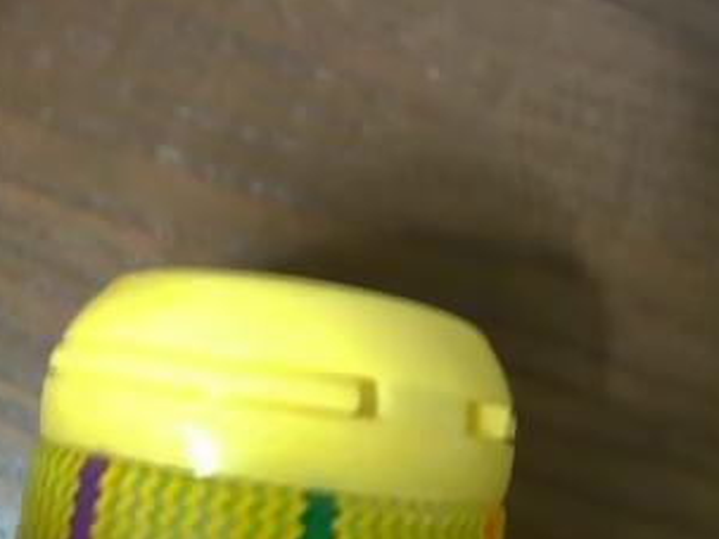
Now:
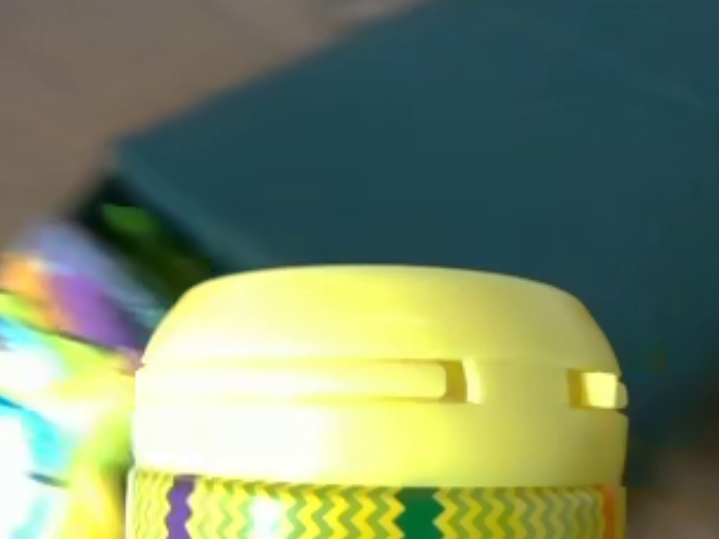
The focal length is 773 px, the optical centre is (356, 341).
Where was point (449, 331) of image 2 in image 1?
moved
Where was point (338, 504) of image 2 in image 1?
moved
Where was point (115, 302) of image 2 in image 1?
out of view
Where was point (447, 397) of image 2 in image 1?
moved
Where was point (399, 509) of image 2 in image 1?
moved
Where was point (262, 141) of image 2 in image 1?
out of view
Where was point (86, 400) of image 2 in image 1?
out of view
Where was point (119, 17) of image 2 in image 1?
out of view
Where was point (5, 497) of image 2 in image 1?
out of view
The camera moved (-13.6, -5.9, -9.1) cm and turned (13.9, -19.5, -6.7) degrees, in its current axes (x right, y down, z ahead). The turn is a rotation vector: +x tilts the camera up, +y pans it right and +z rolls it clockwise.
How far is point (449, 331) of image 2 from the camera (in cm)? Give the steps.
In image 1: it moved, so can't triangulate
Depth ≈ 6.7 cm
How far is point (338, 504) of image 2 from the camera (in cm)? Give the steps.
In image 1: it moved, so can't triangulate
Depth ≈ 6.4 cm
